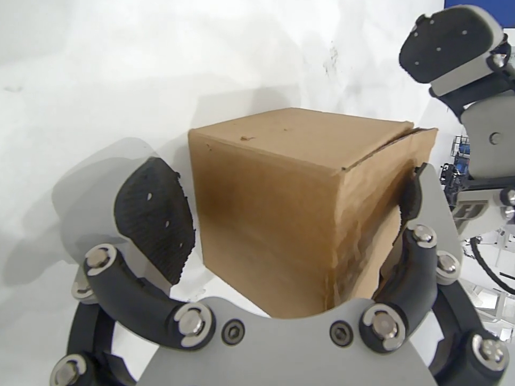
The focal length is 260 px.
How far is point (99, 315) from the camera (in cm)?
7.3
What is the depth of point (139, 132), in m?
0.101
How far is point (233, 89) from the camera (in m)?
0.133
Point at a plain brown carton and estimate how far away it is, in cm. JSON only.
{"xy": [298, 193], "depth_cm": 8.7}
